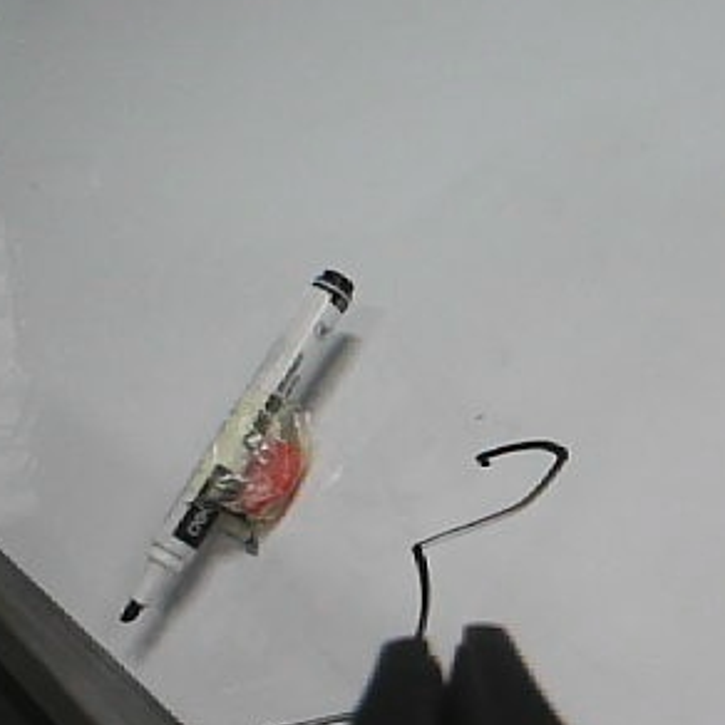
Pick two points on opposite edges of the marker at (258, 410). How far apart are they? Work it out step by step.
Physical size ~ 13.8 cm
Endpoints: (129, 621), (342, 274)
Size in pixels = sqrt((342 - 129)**2 + (621 - 274)**2) = 407 px
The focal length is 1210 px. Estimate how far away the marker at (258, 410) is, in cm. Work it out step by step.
Depth = focal length * physical size / size in pixels = 1210 * 13.8 / 407 = 41.0 cm
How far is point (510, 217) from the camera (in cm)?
44.3
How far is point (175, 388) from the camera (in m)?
0.491
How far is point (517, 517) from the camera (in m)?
0.362
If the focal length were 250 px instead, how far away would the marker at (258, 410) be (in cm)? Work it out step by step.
Depth = focal length * physical size / size in pixels = 250 * 13.8 / 407 = 8.5 cm
